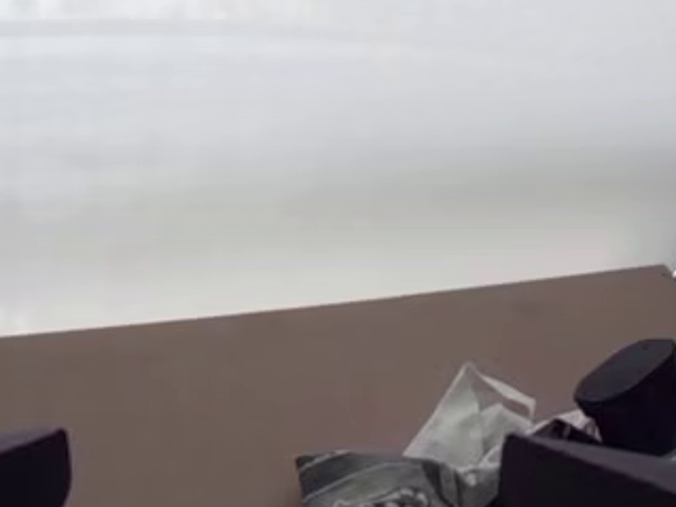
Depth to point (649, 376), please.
Approximately 38.2 centimeters.
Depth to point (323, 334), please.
Approximately 67.3 centimeters.
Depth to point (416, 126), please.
Approximately 69.1 centimeters.
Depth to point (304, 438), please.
Approximately 58.0 centimeters.
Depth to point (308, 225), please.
Approximately 72.5 centimeters.
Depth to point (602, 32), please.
Approximately 70.6 centimeters.
